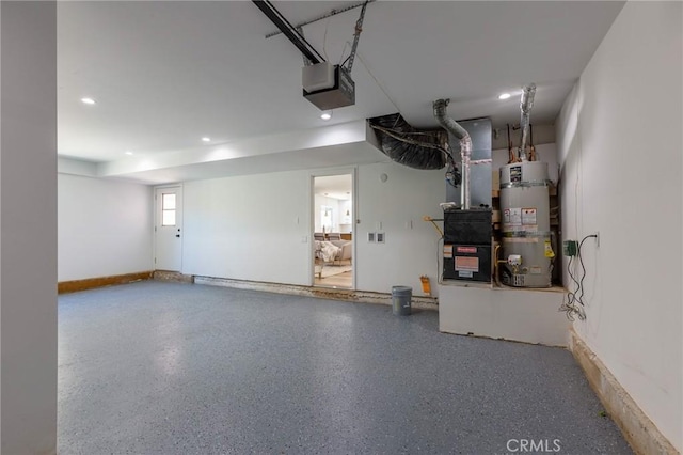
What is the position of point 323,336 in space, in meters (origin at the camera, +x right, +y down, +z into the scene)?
(-0.19, 1.16, 3.12)

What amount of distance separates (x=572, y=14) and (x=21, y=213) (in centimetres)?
313

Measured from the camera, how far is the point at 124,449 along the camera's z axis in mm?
1541

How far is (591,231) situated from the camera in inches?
88.0

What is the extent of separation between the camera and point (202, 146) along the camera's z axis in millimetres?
4688

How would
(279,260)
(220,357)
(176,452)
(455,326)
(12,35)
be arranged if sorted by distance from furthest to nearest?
(279,260), (455,326), (220,357), (176,452), (12,35)

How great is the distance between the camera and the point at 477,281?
127 inches

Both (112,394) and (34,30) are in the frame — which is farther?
(112,394)

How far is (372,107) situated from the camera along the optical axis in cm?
324

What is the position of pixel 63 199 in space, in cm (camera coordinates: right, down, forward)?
(-514, -52, 545)

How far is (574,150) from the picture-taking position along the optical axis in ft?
8.83

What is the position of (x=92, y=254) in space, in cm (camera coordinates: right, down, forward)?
(-497, 54, 587)

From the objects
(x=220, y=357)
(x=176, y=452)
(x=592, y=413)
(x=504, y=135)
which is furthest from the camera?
(x=504, y=135)

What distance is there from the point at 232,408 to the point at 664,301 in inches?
94.0

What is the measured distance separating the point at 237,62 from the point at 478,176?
271 cm

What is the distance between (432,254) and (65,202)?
6633 millimetres

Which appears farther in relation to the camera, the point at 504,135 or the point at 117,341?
the point at 504,135

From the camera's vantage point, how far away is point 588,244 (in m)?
2.31

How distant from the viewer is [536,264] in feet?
9.96

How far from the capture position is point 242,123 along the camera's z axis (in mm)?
3672

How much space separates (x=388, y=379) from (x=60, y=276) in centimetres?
647

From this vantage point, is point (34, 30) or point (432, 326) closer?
point (34, 30)

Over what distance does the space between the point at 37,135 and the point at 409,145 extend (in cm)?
330
